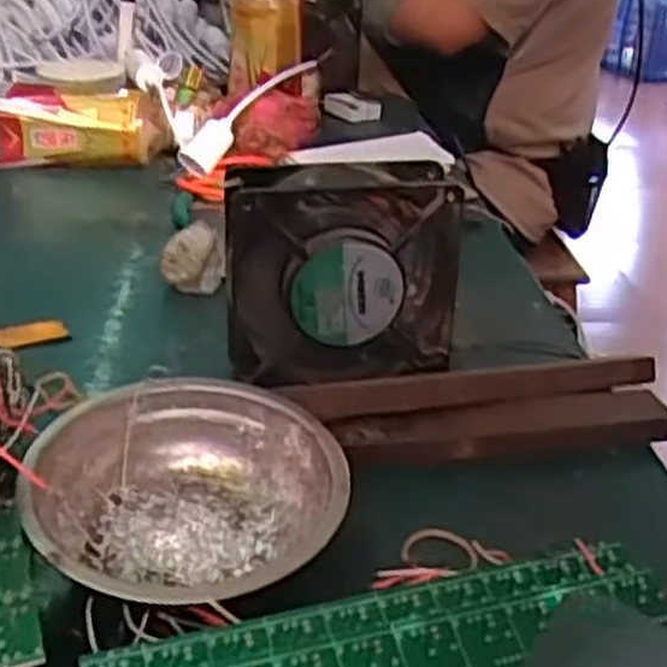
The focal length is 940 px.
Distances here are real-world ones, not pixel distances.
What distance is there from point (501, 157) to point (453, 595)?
1038 mm

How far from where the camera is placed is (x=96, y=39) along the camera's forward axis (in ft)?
3.454

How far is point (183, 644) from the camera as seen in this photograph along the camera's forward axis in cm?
31.9

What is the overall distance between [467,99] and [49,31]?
0.535 meters

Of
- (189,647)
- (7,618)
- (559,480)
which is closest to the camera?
(7,618)

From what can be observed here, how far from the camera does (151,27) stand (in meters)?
1.114

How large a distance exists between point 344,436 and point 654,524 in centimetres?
16.1

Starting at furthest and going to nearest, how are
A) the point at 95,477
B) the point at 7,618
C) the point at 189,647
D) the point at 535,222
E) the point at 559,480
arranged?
1. the point at 535,222
2. the point at 559,480
3. the point at 95,477
4. the point at 189,647
5. the point at 7,618

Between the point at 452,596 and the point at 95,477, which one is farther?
the point at 95,477

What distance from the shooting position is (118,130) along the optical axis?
0.809 metres

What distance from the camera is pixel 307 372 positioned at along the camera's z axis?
53.2 cm

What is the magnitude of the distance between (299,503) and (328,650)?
0.375 ft

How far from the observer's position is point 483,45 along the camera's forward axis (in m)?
1.154

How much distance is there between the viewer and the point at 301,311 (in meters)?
0.490

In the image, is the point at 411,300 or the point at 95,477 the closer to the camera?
the point at 95,477

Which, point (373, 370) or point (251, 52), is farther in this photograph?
point (251, 52)

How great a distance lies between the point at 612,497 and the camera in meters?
0.476

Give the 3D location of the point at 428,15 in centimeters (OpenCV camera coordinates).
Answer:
(11.3, -37.9, 109.5)

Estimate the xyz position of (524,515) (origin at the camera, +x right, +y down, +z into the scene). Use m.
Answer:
(0.095, 0.090, 0.474)

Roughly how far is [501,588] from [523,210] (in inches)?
41.50

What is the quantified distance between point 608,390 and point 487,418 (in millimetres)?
83

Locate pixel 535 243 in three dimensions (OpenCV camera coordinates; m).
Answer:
(0.300, -0.134, 1.389)

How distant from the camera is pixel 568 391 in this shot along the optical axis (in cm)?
50.5
